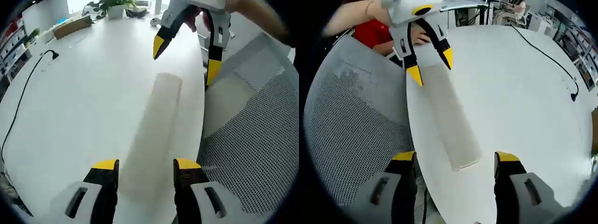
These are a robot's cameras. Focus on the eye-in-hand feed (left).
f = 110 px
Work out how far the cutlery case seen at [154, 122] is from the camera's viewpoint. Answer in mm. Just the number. 195
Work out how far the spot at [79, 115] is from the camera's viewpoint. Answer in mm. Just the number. 181
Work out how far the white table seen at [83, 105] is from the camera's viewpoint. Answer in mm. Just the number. 193
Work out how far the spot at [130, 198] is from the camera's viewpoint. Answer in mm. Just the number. 125
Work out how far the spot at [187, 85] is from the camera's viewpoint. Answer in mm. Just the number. 251
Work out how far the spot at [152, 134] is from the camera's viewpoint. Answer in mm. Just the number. 184
